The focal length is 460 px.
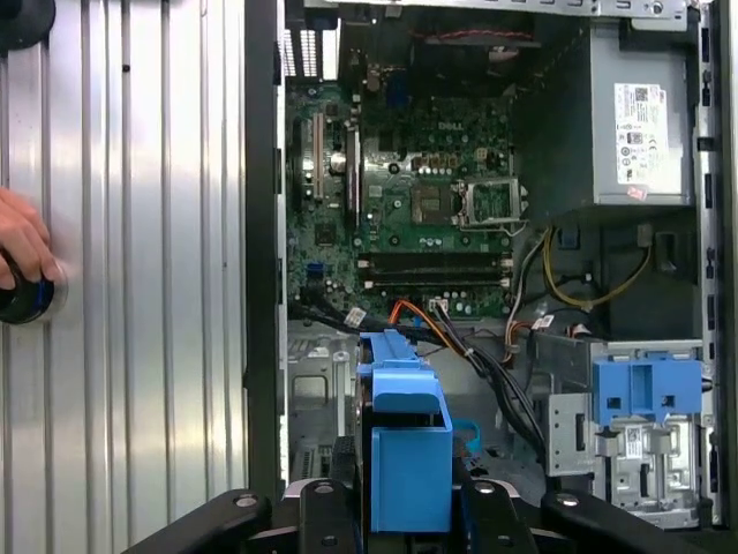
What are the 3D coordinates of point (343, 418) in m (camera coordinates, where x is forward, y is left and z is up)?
(0.480, 0.024, -0.142)

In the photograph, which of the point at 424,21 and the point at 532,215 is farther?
the point at 532,215

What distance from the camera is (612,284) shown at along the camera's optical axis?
485 millimetres

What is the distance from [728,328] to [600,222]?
0.489 ft

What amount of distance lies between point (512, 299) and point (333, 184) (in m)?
0.222

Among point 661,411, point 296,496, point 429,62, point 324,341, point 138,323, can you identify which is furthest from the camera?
point 138,323

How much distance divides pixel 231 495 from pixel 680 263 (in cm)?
37.3

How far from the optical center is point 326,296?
1.527ft

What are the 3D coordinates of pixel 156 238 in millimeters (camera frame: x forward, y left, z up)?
(475, 219, 46)

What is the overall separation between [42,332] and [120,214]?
0.144m

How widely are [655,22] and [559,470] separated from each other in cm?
34.3

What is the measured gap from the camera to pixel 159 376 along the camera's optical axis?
0.472 meters

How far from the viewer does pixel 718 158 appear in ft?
1.128

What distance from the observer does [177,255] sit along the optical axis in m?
0.476

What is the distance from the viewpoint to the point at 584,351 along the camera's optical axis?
0.351m

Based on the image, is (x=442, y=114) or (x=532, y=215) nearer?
(x=532, y=215)

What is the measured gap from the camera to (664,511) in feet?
1.116

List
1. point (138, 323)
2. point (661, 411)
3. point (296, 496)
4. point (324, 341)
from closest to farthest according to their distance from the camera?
1. point (296, 496)
2. point (661, 411)
3. point (324, 341)
4. point (138, 323)

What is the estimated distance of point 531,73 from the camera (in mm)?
418

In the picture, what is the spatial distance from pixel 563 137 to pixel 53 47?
51.5 centimetres

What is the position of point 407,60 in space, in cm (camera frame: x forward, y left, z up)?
(41.3, -3.7, 20.1)

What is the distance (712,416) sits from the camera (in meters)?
0.344

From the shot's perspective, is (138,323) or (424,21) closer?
(424,21)
